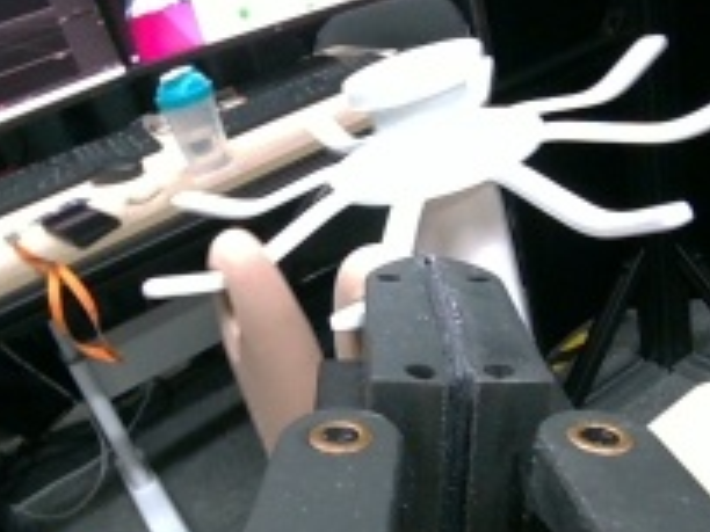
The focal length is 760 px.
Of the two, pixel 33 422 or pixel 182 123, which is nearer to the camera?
pixel 182 123

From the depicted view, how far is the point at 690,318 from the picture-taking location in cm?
172.4

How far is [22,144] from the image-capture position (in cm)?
151.5

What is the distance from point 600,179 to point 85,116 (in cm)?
106.7

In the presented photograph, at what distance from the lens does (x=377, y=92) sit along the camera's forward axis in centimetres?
13.2

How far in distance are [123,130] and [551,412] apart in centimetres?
156.5

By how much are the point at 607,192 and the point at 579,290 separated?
0.217m

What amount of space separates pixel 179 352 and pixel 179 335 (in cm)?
4.2

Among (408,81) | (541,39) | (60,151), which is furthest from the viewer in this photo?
(60,151)

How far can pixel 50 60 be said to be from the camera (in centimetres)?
143.4

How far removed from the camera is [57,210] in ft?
4.163

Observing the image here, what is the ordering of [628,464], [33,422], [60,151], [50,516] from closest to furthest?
1. [628,464]
2. [60,151]
3. [50,516]
4. [33,422]

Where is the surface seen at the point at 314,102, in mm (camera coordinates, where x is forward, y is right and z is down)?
(1439, -73, -302)

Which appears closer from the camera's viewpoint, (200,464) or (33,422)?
(200,464)

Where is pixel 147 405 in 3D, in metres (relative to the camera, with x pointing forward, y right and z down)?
(2.054, -0.564, 0.382)

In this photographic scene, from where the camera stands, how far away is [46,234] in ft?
3.863

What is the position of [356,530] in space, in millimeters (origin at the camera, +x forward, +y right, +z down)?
(62, 0, 22)

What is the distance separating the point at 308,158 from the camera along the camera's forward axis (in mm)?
1220

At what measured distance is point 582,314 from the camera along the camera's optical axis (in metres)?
1.644

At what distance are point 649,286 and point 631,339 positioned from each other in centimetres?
21.6

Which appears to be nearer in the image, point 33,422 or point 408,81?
point 408,81

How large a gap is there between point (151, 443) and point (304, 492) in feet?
6.409

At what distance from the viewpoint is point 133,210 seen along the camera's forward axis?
3.887 feet
